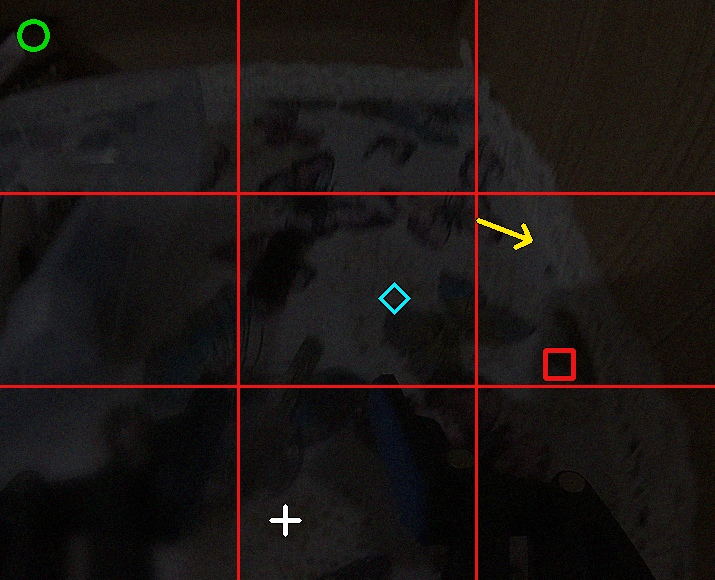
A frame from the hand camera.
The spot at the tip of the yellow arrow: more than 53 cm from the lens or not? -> no
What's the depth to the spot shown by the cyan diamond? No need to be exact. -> 19 cm, roughly.
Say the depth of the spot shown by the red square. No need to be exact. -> Roughly 16 cm.
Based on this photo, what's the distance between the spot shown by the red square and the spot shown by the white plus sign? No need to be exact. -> Just about 14 cm.
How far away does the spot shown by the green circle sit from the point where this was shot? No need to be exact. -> The spot shown by the green circle sits about 22 cm away.
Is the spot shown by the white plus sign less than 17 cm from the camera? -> yes
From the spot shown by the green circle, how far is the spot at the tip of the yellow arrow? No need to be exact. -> roughly 49 cm
